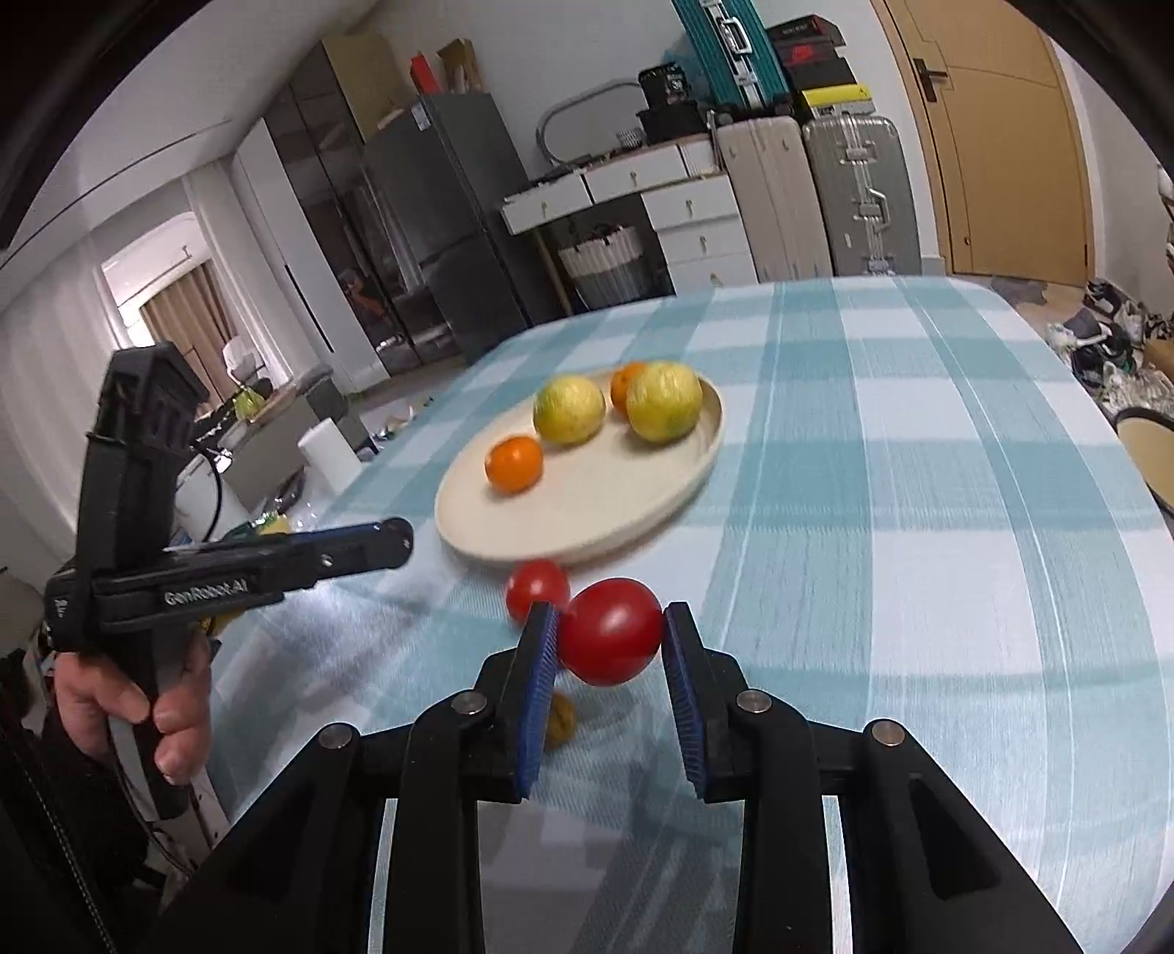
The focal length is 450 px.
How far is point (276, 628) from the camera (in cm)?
29.3
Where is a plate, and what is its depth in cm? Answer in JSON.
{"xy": [605, 492], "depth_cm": 26.8}
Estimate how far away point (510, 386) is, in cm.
48.5
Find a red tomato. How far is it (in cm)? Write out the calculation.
Pixel: (609, 630)
Opposite edges: (575, 673), (646, 588)
Size in pixels = √((646 − 575)² + (673 − 588)²) = 111 px
Actual size ≈ 3.0 cm
Distance = focal length × actual size ÷ size in pixels = 450 × 3.0 ÷ 111 = 12.2 cm
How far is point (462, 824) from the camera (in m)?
0.048
